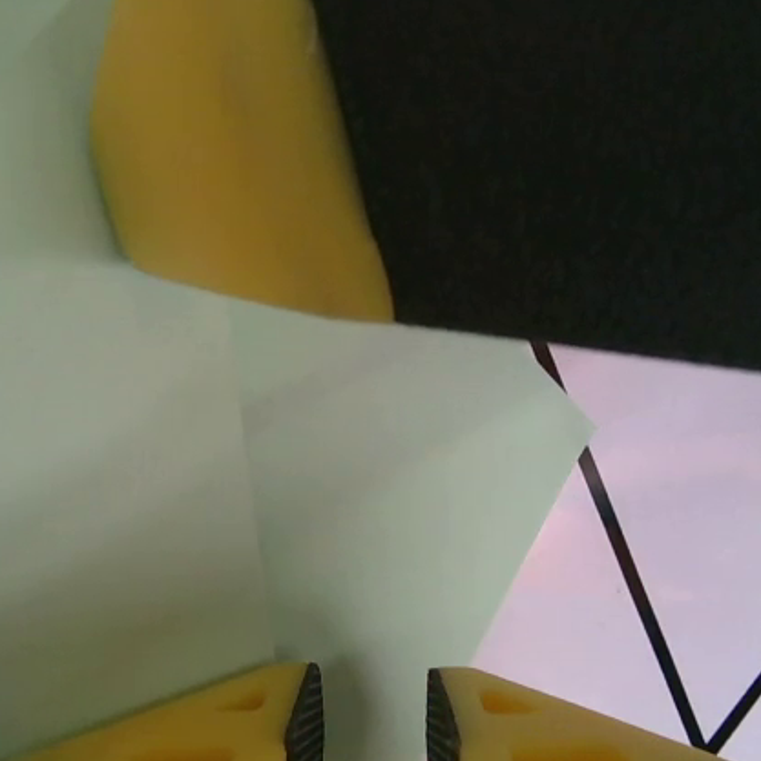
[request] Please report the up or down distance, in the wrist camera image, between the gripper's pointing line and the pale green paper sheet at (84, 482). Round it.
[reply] Up by 0.03 meters
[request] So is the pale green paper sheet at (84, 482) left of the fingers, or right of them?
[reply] Left
